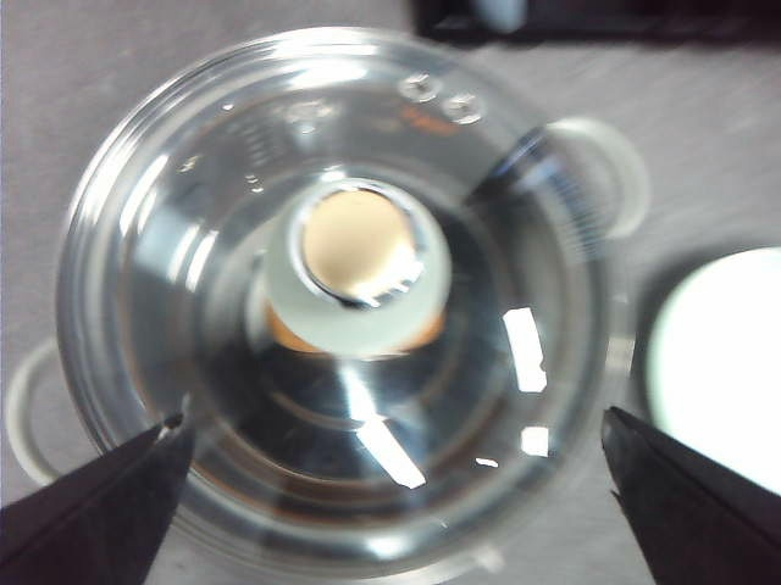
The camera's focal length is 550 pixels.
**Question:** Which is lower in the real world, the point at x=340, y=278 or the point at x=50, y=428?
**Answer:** The point at x=50, y=428.

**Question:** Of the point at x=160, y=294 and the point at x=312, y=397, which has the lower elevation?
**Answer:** The point at x=312, y=397.

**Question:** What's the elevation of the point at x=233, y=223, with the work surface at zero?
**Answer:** 68 mm.

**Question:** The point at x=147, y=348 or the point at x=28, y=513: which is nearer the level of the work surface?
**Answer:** The point at x=147, y=348.

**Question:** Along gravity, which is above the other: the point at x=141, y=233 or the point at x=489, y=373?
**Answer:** The point at x=141, y=233.

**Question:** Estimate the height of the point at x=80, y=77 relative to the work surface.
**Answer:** 0 mm.

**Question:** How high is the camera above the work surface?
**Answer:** 375 mm.

